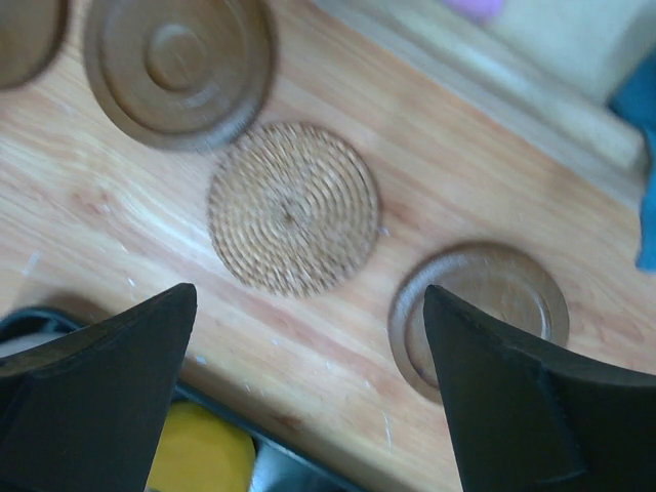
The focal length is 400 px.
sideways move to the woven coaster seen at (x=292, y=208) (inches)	0.5 left
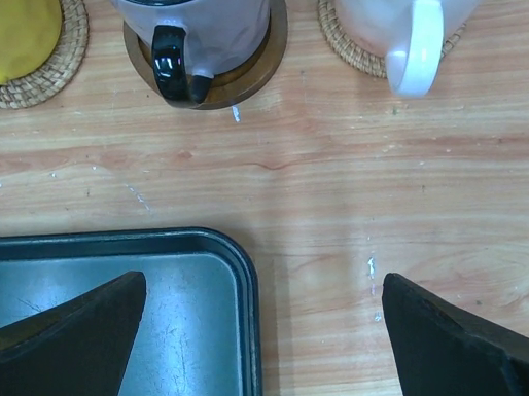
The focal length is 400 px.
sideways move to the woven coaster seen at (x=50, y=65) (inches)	5.9 left
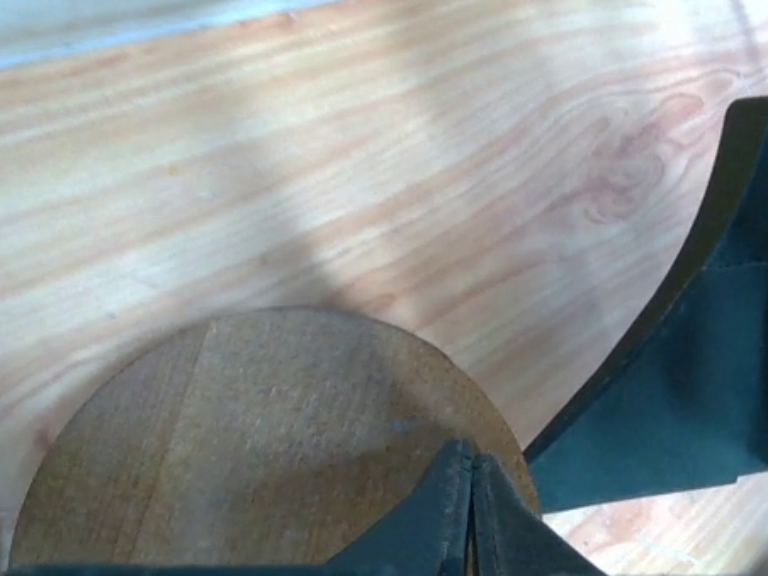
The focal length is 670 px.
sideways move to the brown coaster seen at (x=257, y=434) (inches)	1.7 left
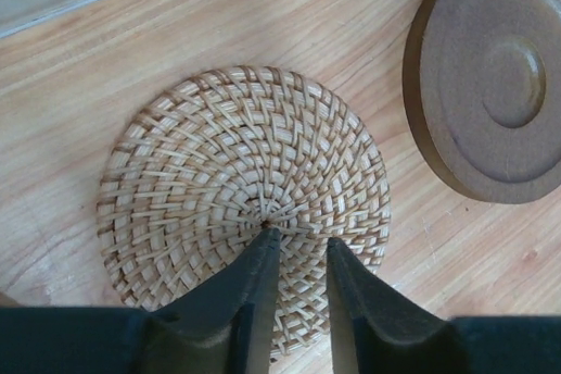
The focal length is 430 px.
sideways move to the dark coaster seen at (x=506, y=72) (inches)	3.5 right
